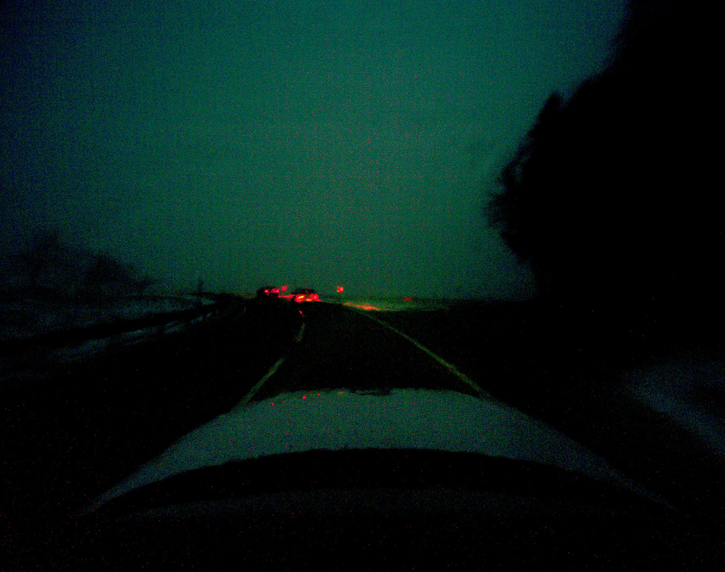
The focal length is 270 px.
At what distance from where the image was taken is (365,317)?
14.0 meters

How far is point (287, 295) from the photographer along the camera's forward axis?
39.3 m

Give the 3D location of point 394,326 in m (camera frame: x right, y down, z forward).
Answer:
(1.03, 1.60, 10.33)

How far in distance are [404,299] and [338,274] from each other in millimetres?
6797

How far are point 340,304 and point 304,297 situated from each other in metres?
3.04

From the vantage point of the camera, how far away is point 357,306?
20207 millimetres

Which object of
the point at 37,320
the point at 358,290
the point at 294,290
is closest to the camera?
the point at 37,320

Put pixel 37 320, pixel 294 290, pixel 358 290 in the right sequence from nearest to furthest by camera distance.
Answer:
pixel 37 320, pixel 358 290, pixel 294 290

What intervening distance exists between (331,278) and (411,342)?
720 inches

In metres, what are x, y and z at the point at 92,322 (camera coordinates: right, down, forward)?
(-14.35, 1.97, 14.15)

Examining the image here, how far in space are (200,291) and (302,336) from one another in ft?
18.9

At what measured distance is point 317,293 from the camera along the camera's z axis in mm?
21865

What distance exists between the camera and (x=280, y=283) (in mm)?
38845

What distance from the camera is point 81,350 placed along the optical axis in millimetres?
8964

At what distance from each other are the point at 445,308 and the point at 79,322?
22.9m

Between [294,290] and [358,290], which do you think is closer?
[358,290]

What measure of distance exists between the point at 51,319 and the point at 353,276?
753 inches

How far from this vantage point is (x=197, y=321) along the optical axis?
11.5 metres

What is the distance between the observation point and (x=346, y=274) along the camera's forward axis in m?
25.2

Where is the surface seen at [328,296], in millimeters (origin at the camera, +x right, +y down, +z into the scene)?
(-3614, 1121, 25066)

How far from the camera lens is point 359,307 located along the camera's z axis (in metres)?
19.8
